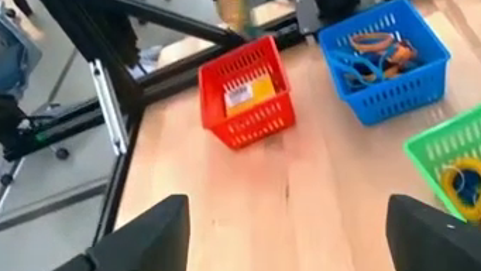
Input: Could you tell me the width of the blue basket at 395,96 (mm)?
Output: 115 millimeters
Input: Say which is more distant from the camera: the blue basket at 395,96 or the red basket at 254,61.
Output: The red basket
